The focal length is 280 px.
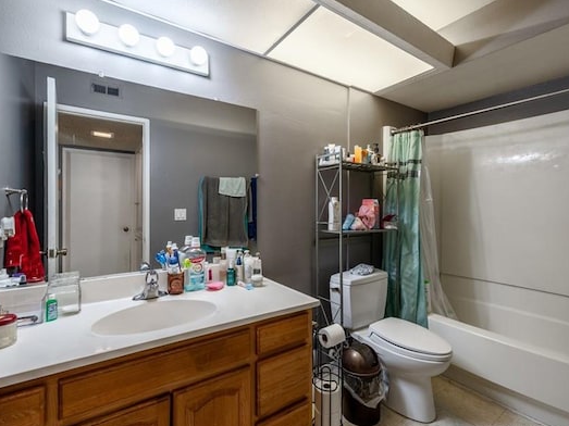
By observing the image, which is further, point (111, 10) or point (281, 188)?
point (281, 188)

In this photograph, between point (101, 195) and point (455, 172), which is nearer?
point (101, 195)

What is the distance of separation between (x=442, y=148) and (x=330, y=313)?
1.85 m

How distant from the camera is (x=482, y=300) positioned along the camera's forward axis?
238 cm

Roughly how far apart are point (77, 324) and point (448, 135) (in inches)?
116

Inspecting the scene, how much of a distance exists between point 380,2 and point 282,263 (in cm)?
154

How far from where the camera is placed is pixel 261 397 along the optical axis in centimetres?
110

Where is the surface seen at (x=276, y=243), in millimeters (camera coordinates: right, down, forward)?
(-49, 200, 1808)

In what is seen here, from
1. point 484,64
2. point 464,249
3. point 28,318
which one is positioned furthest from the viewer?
point 464,249

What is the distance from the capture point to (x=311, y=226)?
196 cm

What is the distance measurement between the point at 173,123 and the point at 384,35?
1.21m

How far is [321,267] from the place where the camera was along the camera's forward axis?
2011 mm

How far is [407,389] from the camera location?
168cm

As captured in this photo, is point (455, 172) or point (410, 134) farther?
point (455, 172)

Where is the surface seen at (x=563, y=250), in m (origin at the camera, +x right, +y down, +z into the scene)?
(1.97, 0.26, 1.99)

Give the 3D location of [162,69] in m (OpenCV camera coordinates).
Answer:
(-0.62, -0.74, 1.42)

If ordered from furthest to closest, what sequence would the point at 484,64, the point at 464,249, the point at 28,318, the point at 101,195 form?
the point at 464,249
the point at 484,64
the point at 101,195
the point at 28,318

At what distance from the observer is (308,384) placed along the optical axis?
1244 millimetres

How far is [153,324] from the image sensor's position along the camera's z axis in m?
1.22

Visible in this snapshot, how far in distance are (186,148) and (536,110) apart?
2.60m

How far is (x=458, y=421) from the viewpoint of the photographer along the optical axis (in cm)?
165

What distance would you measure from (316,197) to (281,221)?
331mm

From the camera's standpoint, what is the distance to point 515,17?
1.56m
